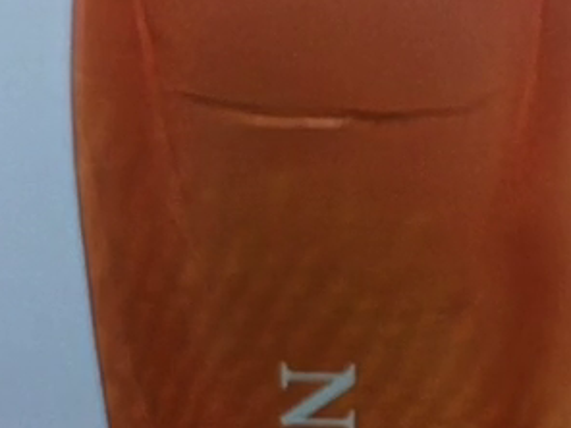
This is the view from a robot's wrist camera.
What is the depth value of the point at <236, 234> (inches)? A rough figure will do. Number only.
2

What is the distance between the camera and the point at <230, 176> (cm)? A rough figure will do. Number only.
5

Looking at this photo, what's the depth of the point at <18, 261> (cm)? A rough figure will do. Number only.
47

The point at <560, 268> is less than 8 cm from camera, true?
Yes.

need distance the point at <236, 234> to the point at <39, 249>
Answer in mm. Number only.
453

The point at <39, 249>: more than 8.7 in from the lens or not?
Yes.

